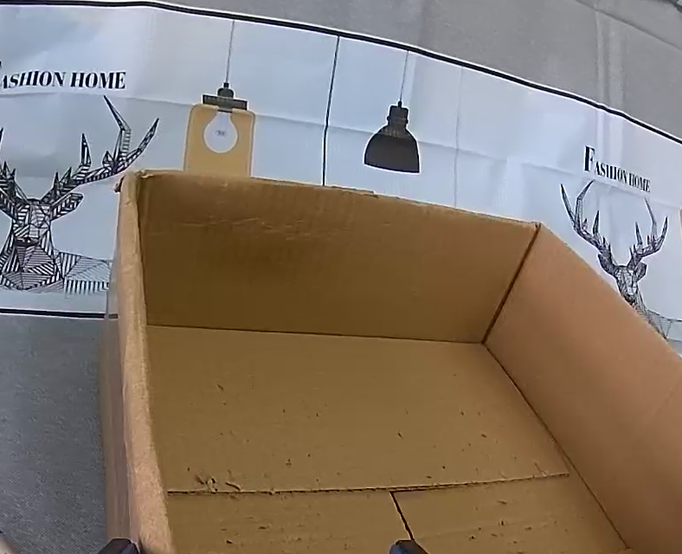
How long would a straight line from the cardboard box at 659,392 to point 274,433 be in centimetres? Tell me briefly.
About 22.0 cm, straight-line.

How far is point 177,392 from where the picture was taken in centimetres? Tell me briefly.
34.2 cm or so.

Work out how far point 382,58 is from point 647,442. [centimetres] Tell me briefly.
Roughly 42.6 cm in a straight line.

